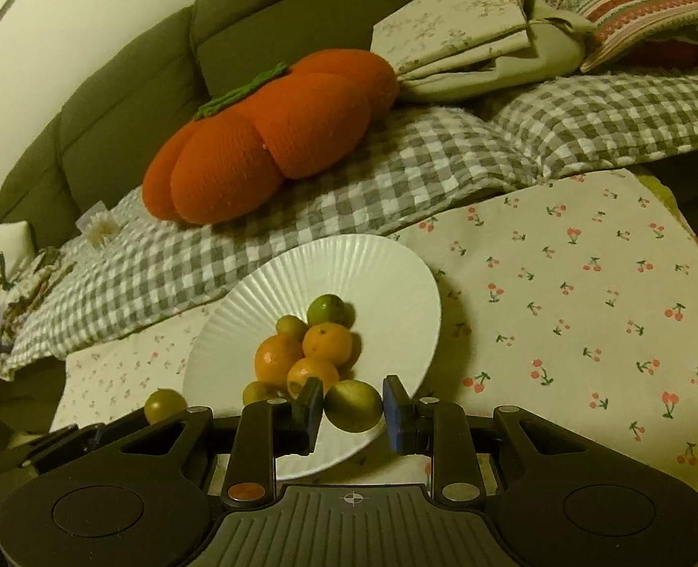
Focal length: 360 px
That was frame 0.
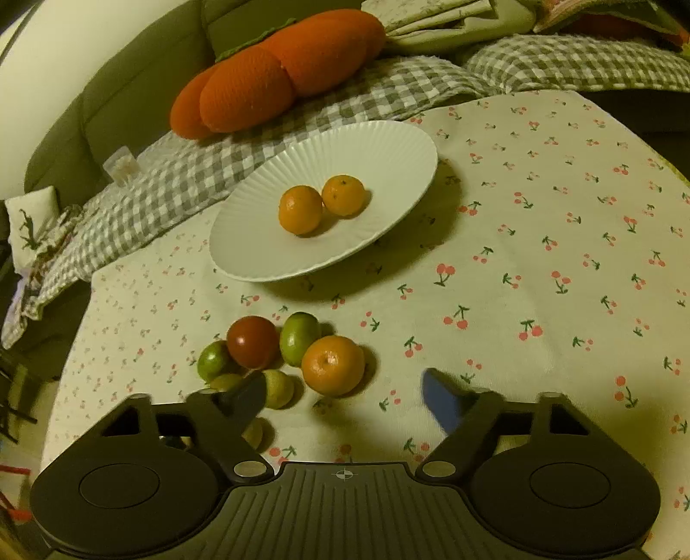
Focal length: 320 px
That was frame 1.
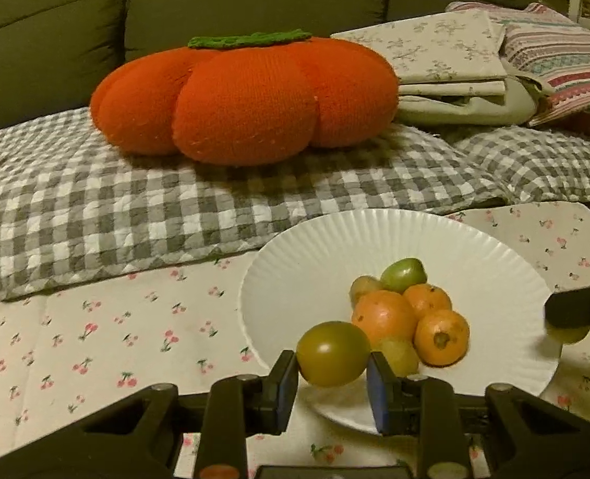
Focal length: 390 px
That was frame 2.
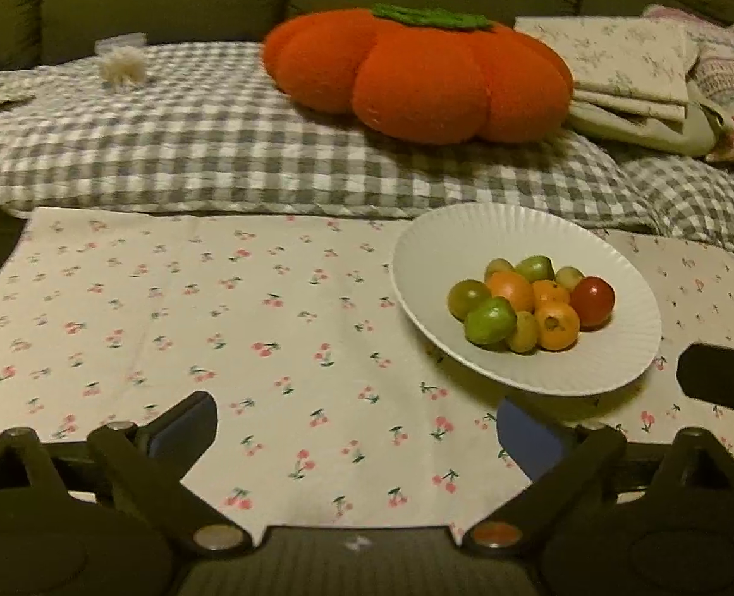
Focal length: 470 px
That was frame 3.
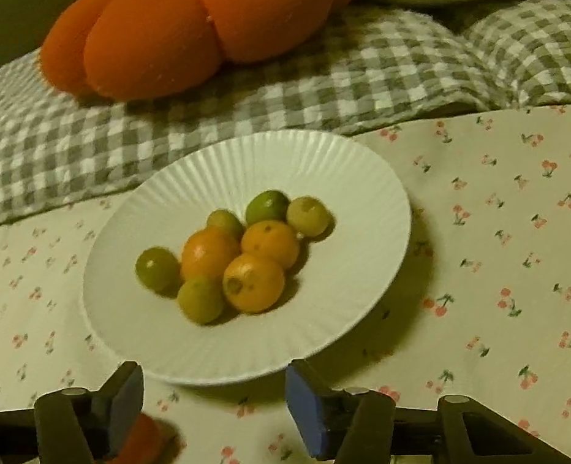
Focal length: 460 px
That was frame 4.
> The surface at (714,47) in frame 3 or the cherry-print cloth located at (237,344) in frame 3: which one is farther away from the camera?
surface at (714,47) in frame 3
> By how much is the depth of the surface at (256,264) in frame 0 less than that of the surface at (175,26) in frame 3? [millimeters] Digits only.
375
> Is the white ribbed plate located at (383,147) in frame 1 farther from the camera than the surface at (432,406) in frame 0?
yes
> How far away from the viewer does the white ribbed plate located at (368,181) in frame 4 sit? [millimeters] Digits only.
289
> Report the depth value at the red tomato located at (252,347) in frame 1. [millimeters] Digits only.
199
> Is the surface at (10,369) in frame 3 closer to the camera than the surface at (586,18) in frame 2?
yes
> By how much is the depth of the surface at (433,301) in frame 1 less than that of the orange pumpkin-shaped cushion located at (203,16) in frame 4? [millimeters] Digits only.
157
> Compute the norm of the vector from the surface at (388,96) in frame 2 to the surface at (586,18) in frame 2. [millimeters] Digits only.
1385
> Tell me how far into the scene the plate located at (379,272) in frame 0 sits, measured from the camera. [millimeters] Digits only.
282
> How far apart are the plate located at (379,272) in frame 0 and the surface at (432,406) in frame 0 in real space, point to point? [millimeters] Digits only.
193
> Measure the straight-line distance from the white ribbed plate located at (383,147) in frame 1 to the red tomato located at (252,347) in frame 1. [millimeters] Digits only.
211
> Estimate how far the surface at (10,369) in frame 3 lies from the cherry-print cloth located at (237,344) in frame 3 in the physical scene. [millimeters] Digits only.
175
